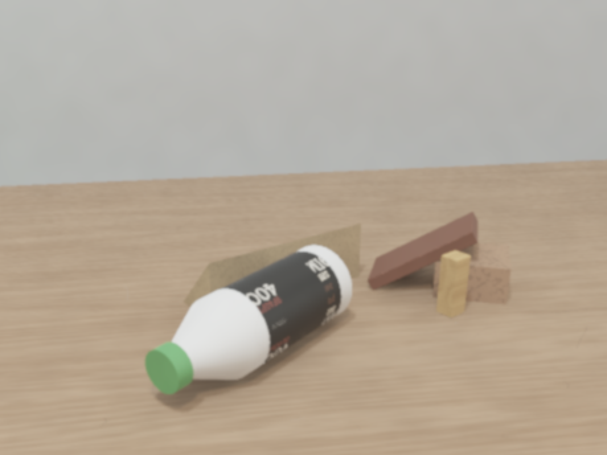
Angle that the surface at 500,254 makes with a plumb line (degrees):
90
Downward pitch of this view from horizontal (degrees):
19
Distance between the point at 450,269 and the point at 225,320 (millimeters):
200
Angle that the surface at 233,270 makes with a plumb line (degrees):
0
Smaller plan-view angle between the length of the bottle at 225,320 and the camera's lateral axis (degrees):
54
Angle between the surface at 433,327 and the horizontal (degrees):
0
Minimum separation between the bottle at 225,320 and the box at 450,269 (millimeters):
75
